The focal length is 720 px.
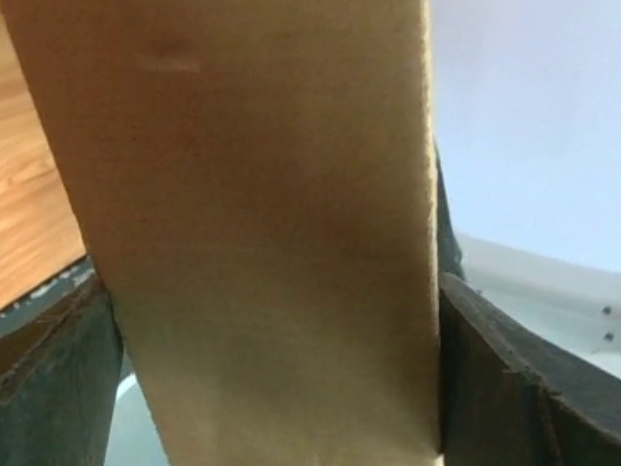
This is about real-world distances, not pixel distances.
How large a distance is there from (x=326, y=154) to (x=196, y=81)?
20 mm

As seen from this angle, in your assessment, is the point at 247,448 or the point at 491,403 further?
the point at 247,448

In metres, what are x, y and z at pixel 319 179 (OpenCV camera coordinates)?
(0.001, -0.007, 0.099)

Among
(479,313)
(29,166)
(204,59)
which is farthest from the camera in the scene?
(29,166)

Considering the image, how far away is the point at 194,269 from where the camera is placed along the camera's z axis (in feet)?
0.372

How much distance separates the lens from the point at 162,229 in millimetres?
109

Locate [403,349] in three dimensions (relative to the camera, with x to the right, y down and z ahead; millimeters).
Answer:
(14, 18, 115)

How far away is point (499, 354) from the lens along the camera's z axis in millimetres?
100

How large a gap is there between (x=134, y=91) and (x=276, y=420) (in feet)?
0.218

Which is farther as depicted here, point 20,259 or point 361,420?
point 20,259

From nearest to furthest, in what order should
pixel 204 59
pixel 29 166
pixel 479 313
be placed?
pixel 204 59, pixel 479 313, pixel 29 166

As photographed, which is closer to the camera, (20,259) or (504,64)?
(20,259)

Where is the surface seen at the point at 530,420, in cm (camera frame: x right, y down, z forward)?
(2.6, 2.2, 8.8)

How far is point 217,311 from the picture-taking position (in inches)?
4.64

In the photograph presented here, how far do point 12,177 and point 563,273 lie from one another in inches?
14.42

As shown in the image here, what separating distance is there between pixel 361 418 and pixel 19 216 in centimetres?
33.2

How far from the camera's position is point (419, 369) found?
118 mm

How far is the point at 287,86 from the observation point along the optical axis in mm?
91

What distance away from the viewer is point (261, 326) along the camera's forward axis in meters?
0.118

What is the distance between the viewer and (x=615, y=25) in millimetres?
709

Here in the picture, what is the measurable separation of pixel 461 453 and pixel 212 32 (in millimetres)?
78

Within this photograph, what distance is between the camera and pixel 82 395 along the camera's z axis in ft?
0.371
